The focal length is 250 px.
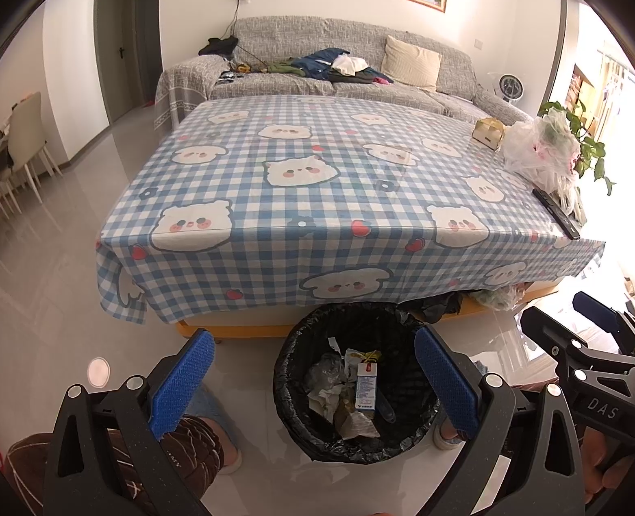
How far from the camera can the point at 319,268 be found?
1.012ft

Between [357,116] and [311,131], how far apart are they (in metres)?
0.173

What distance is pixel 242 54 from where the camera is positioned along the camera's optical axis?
120.7cm

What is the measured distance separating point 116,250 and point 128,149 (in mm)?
2148

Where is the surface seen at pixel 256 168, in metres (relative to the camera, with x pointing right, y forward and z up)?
(-0.087, 0.337, 0.129)

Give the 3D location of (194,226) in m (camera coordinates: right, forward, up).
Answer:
(-0.137, 0.254, 0.036)

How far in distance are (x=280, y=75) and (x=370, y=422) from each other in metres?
1.525

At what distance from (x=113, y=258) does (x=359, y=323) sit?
0.434 m

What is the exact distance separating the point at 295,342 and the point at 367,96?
120.1cm

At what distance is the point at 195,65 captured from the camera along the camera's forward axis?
2.777 feet

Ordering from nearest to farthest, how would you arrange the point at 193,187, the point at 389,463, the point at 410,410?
1. the point at 193,187
2. the point at 410,410
3. the point at 389,463

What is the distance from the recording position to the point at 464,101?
4.769 feet

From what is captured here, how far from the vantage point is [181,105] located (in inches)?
37.27

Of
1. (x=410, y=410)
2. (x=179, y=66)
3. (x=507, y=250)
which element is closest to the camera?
(x=507, y=250)

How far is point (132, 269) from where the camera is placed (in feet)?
0.838

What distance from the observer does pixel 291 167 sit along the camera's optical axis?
34.2 centimetres

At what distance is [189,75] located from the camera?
85.0 cm

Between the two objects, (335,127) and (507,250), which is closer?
(507,250)

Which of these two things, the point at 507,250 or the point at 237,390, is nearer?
the point at 507,250

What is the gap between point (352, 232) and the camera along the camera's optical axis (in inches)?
10.71

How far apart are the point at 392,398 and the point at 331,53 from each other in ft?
5.406

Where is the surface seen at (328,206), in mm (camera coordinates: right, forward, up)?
(13, 290, 61)

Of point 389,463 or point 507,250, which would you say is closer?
point 507,250
